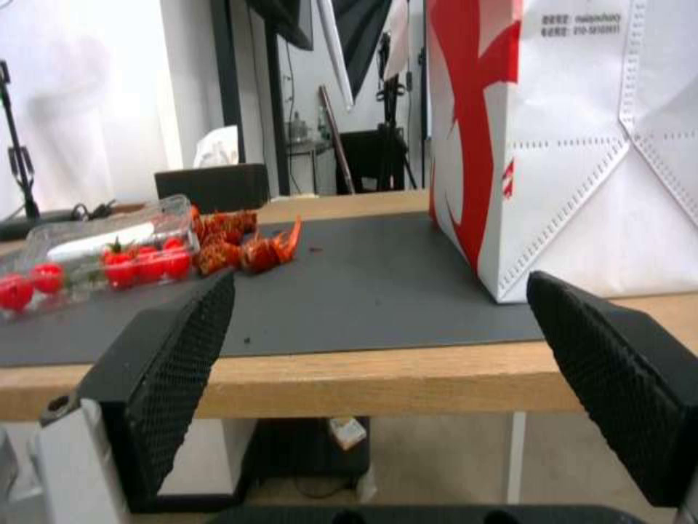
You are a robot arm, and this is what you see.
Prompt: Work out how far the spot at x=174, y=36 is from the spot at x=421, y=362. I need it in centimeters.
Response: 92.4

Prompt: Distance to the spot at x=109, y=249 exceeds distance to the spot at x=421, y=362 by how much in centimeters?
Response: 18.1

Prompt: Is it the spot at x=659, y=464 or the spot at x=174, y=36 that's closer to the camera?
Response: spot at x=659, y=464

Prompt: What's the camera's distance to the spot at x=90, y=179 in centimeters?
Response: 90.9

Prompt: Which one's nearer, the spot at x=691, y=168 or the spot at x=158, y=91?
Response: spot at x=691, y=168

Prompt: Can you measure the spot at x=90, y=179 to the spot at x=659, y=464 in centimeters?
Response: 113.4

